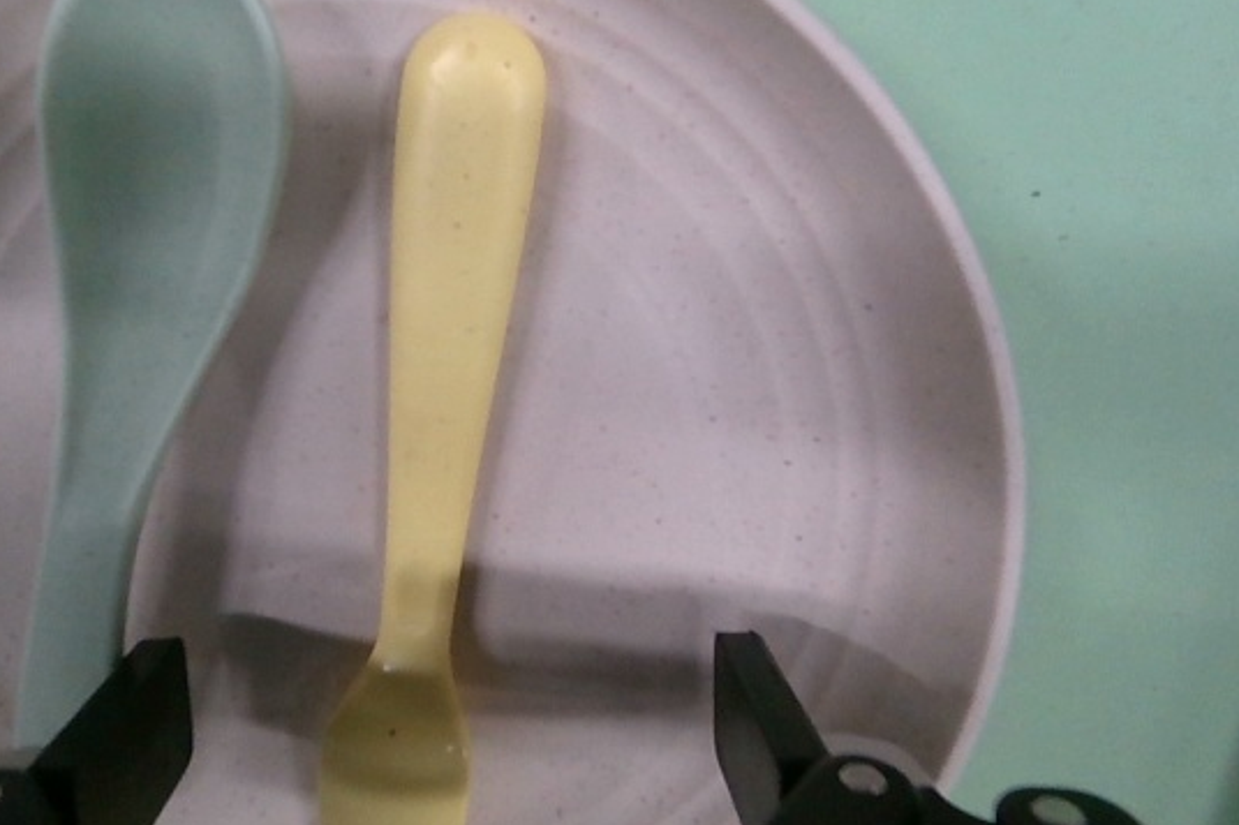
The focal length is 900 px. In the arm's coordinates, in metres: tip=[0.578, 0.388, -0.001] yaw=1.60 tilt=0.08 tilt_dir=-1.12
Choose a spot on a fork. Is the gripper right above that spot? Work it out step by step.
Fork: at (396, 749)
Spot straight below the gripper: (452, 650)
Gap right in the picture ≈ -0.007 m
Gap up in the picture ≈ -0.008 m
Picture right, in the arm's axes = (cos(yaw), sin(yaw)) = (cos(1.60), sin(1.60)) = (-0.029, 1.000)
Picture up, in the arm's axes = (-sin(yaw), cos(yaw)) = (-1.000, -0.029)
Move = gap right × picture right + gap up × picture up = -0.007 × (-0.029, 1.000) + (-0.008) × (-1.000, -0.029) = (0.008, -0.007) m
New position = tip + move = (0.578, 0.388) + (0.008, -0.007) = (0.586, 0.381) m
Length of the move = √(0.008² + (-0.007)²) = 0.011 m
Lined up (within 0.02 m)? 0.011 < 0.02, so yes
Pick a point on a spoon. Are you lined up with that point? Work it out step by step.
Spoon: at (165, 102)
Spot straight below the gripper: (452, 650)
Gap right in the picture ≈ -0.038 m
Gap up in the picture ≈ 0.097 m
Picture right, in the arm's axes = (cos(yaw), sin(yaw)) = (cos(1.60), sin(1.60)) = (-0.029, 1.000)
Picture up, in the arm's axes = (-sin(yaw), cos(yaw)) = (-1.000, -0.029)
Move = gap right × picture right + gap up × picture up = -0.038 × (-0.029, 1.000) + 0.097 × (-1.000, -0.029) = (-0.096, -0.041) m
New position = tip + move = (0.578, 0.388) + (-0.096, -0.041) = (0.482, 0.347) m
Length of the move = √((-0.096)² + (-0.041)²) = 0.104 m
Lined up (within 0.02 m)? 0.104 ≥ 0.02, so no
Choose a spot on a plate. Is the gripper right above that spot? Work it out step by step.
Plate: at (754, 430)
Spot straight below the gripper: (452, 650)
Gap right in the picture ≈ 0.052 m
Gap up in the picture ≈ 0.043 m
Picture right, in the arm's axes = (cos(yaw), sin(yaw)) = (cos(1.60), sin(1.60)) = (-0.029, 1.000)
Picture up, in the arm's axes = (-sin(yaw), cos(yaw)) = (-1.000, -0.029)
Move = gap right × picture right + gap up × picture up = 0.052 × (-0.029, 1.000) + 0.043 × (-1.000, -0.029) = (-0.045, 0.051) m
New position = tip + move = (0.578, 0.388) + (-0.045, 0.051) = (0.533, 0.439) m
Length of the move = √((-0.045)² + 0.051²) = 0.068 m
Lined up (within 0.02 m)? 0.068 ≥ 0.02, so no
